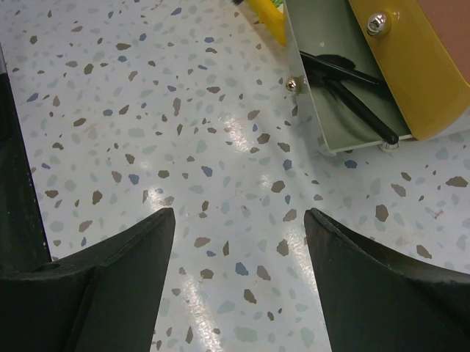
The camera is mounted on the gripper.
depth of the yellow tray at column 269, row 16
Measure in cm. around 39.8 cm
Where is the yellow tray left-right relative to the gripper fingers, and how far? Measure in cm. right by 4.1 cm
